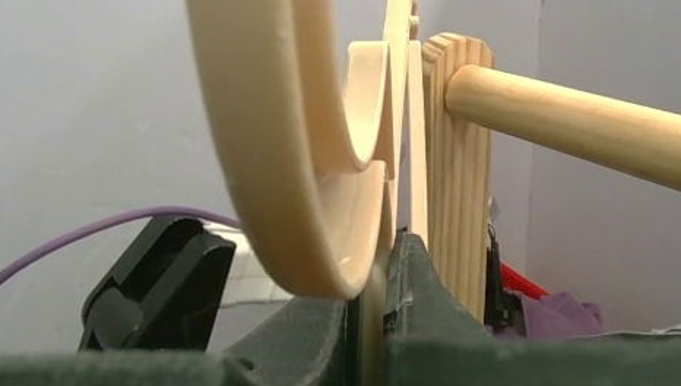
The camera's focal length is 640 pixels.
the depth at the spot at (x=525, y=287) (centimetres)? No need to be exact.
100 cm.

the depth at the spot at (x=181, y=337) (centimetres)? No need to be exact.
48 cm.

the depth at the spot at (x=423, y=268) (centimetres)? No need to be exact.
12 cm.

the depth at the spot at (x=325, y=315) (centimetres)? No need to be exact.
9 cm.

